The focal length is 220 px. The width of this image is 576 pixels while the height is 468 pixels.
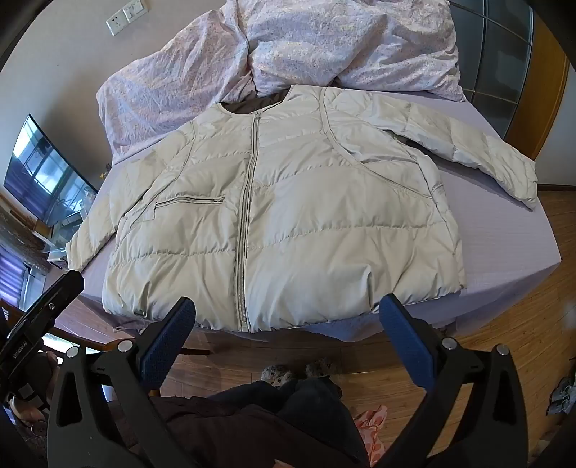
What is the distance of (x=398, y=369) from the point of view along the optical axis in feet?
2.337

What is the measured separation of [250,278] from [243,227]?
6.7 cm

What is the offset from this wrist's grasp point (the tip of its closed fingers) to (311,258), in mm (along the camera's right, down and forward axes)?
(23, -12, 92)

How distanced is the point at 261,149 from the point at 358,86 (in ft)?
1.058

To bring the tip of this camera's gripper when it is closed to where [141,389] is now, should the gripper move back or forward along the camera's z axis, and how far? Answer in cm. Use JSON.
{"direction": "back", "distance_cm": 8.7}

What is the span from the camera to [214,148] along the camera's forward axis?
397mm

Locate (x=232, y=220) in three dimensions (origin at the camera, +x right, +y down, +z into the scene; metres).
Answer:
(-0.071, -0.017, 0.278)

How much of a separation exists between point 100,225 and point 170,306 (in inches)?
13.92

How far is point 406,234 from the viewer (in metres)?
0.233

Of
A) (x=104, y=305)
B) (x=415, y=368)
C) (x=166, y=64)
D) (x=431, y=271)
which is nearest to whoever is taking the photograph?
(x=415, y=368)

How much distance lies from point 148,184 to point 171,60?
366mm

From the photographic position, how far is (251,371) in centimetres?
84.5

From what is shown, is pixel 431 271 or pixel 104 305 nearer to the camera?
pixel 431 271

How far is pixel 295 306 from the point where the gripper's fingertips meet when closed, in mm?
87

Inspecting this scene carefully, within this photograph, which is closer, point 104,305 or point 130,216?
point 104,305

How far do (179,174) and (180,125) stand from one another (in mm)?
275

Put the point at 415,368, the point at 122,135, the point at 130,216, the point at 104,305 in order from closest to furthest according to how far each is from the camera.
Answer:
the point at 415,368 < the point at 104,305 < the point at 130,216 < the point at 122,135

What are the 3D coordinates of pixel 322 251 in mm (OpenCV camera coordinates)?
(35, 17, 221)

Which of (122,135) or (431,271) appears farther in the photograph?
(122,135)

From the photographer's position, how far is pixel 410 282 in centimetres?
19.9

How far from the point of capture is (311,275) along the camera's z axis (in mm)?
212

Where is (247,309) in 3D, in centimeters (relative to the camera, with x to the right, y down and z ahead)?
(-4.3, 8.1, 22.7)

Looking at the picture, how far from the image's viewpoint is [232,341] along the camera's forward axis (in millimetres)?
932

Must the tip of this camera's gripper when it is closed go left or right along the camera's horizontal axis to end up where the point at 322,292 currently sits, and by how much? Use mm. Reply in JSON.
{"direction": "right", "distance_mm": 32}

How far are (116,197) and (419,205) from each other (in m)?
0.596

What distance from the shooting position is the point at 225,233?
0.271 meters

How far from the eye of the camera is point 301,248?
232mm
